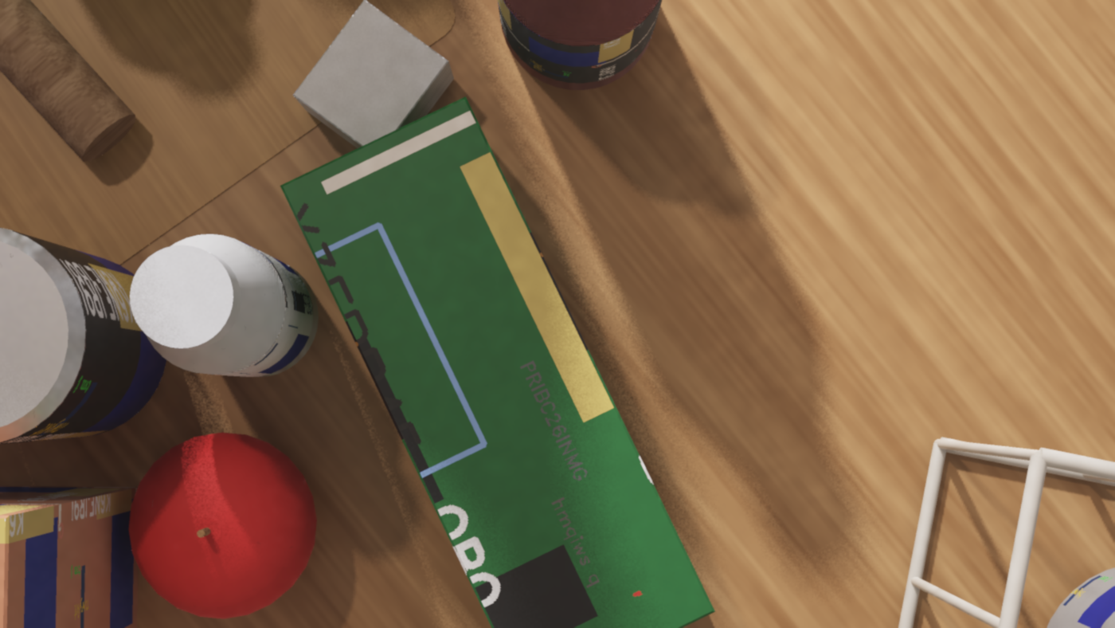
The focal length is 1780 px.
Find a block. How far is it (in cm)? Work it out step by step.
Location: (373, 79)
Edge pixels: (338, 133), (412, 34)
Size in the image = sqrt((412 - 338)^2 + (133 - 34)^2) = 124 px
True size: about 4.3 cm
Depth = focal length * true size / size in the image = 1780 * 4.3 / 124 = 61.7 cm
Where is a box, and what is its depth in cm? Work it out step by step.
Location: (492, 383)
Edge pixels: (403, 444), (590, 353)
Size in the image = sqrt((590 - 403)^2 + (444 - 353)^2) = 208 px
True size: about 6.7 cm
Depth = focal length * true size / size in the image = 1780 * 6.7 / 208 = 57.3 cm
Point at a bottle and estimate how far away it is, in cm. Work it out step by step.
Location: (224, 308)
Edge pixels: (217, 374), (231, 237)
Size in the image = sqrt((231 - 217)^2 + (374 - 237)^2) = 138 px
True size: about 4.2 cm
Depth = focal length * true size / size in the image = 1780 * 4.2 / 138 = 54.2 cm
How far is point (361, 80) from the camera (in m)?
0.619
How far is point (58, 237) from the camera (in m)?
0.651
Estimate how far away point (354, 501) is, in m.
0.648
